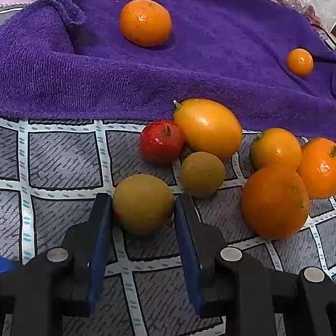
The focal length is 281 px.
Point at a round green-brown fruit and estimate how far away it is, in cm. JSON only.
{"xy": [143, 217], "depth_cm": 10.9}
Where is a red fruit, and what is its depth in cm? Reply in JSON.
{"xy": [160, 141], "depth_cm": 14.2}
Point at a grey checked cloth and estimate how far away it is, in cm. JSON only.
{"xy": [67, 151], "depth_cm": 13.9}
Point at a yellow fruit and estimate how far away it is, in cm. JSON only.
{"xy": [209, 128], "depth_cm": 14.8}
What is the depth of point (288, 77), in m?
0.264
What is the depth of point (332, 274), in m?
0.133
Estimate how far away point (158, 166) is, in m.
0.151
